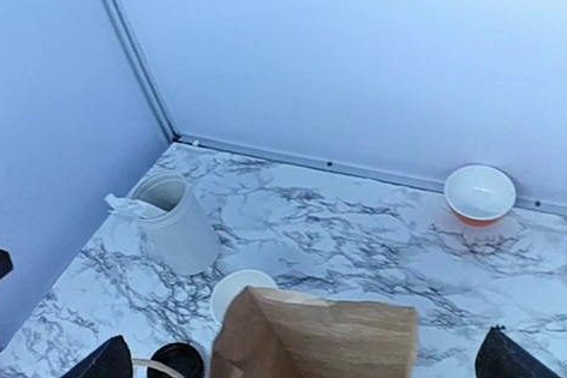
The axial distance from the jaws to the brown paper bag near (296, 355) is 18.5 cm.
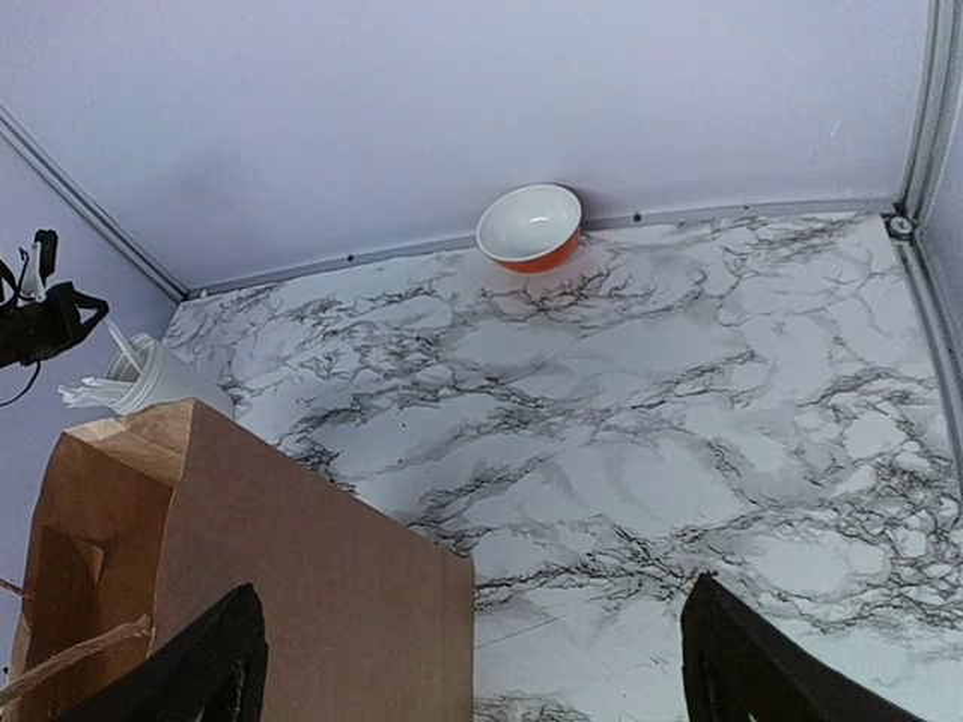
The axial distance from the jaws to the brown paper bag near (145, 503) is 13.4 cm.
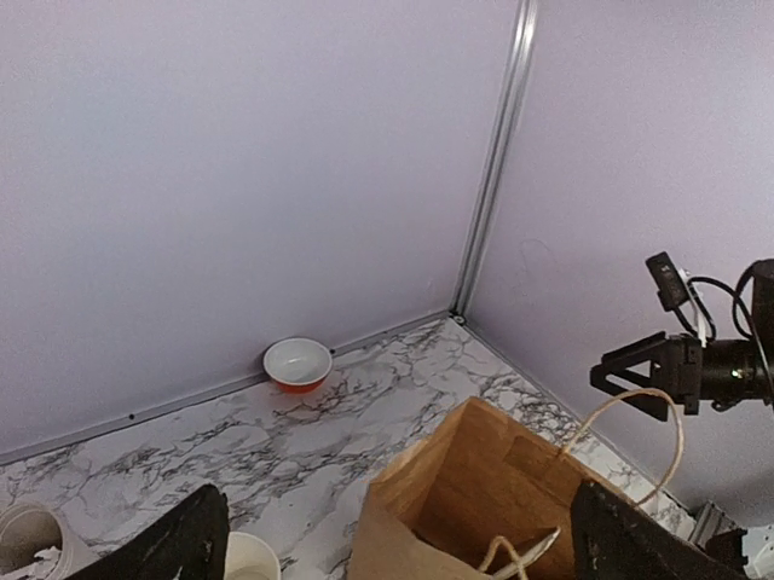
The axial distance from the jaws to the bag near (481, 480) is 18.5 cm.
